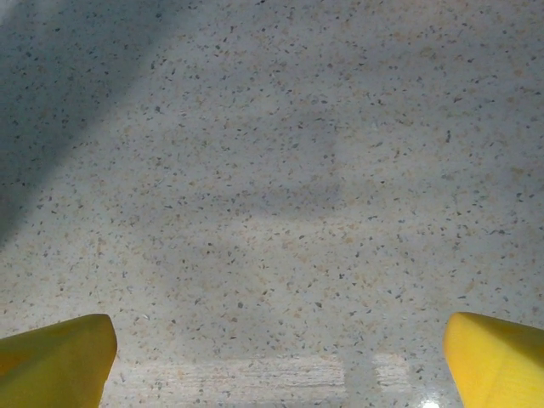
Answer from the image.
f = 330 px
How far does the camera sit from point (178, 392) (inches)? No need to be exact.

It's about 9in away.

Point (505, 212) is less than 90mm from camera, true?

no

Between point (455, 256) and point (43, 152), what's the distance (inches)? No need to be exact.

Estimated: 11in.

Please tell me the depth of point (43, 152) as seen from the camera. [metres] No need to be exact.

I'd estimate 0.24m.

